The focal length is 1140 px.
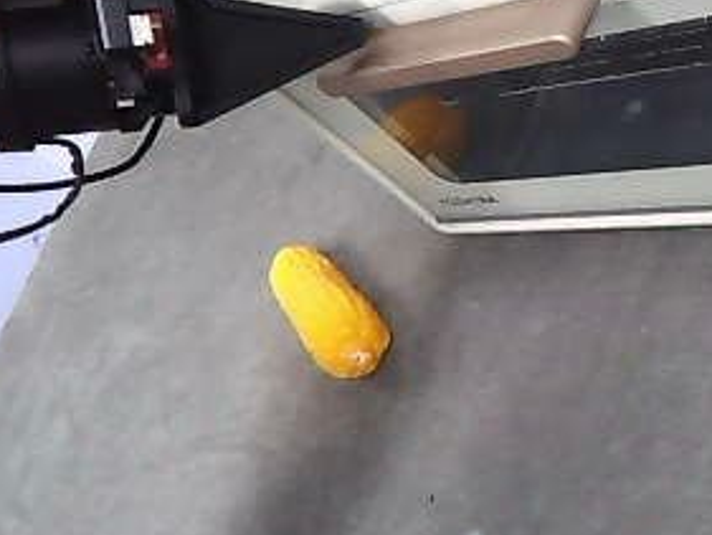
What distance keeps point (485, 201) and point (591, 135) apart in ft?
0.338

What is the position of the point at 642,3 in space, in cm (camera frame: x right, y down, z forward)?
(10.0, -9.2, 39.9)

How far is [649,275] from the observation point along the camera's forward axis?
56.2cm

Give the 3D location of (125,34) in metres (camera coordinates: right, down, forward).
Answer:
(-0.085, -0.087, 0.448)

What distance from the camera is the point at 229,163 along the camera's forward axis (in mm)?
902

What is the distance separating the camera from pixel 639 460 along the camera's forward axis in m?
0.509

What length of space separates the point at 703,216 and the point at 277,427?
30.2 centimetres

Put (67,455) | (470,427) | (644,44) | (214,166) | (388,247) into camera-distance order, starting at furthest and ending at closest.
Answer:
(214,166) > (67,455) > (388,247) > (470,427) > (644,44)

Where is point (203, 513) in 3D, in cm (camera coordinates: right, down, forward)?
(-9.3, 15.1, 70.7)

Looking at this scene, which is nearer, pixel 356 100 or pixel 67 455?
pixel 356 100

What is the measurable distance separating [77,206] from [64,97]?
605 mm

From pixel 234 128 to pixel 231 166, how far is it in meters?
0.042

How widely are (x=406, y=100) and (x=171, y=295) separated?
0.374 m

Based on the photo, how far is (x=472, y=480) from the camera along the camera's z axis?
22.53 inches

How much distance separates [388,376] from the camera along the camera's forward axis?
654 mm

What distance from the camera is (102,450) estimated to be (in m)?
0.818

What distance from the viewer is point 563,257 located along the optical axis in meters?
0.609

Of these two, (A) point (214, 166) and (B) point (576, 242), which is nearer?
(B) point (576, 242)

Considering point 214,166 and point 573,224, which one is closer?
point 573,224

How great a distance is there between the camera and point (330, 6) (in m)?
0.482

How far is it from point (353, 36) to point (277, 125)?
0.416 metres

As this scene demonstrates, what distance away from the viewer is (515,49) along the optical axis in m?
0.406

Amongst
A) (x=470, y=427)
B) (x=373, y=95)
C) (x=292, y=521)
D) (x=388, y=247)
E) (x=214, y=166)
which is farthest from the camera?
(x=214, y=166)
